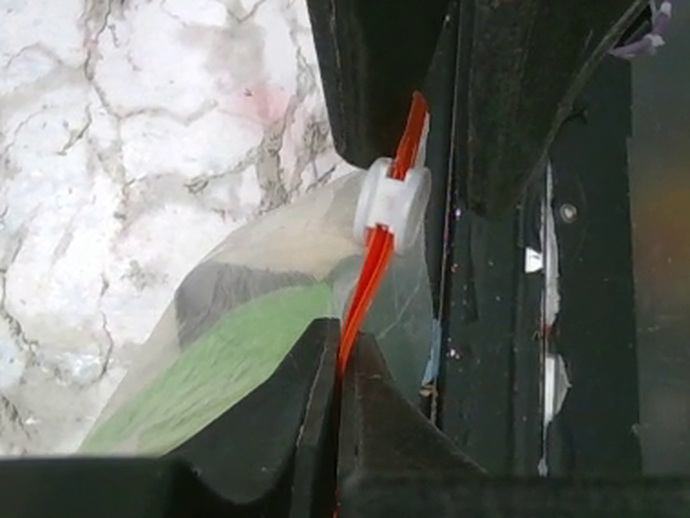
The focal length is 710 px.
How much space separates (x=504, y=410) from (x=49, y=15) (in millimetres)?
345

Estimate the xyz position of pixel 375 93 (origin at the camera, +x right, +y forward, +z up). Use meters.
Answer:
(0.005, 0.112, 0.026)

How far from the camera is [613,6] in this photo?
4.06 inches

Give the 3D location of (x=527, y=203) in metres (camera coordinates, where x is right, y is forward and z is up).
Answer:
(0.116, 0.447, 0.035)

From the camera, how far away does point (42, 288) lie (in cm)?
36.0

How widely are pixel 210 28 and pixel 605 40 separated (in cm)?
36.7

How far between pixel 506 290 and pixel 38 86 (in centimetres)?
29.1

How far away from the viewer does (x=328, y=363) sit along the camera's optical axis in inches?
4.70

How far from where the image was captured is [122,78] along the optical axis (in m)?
0.410

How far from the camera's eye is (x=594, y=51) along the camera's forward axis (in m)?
0.105

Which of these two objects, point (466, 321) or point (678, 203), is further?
point (678, 203)

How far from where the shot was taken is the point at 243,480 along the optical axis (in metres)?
0.072

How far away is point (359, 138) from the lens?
0.115 meters

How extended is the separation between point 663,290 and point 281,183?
253 millimetres

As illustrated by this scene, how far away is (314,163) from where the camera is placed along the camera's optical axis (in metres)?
0.421

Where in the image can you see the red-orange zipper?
(361, 292)

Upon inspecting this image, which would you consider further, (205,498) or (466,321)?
(466,321)

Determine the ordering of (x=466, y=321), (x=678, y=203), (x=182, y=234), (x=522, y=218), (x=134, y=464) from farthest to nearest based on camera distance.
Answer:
(x=678, y=203) → (x=522, y=218) → (x=466, y=321) → (x=182, y=234) → (x=134, y=464)
